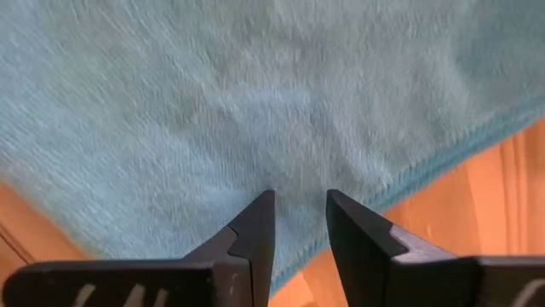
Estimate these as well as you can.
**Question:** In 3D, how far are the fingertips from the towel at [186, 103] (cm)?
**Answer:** 5.7 centimeters.

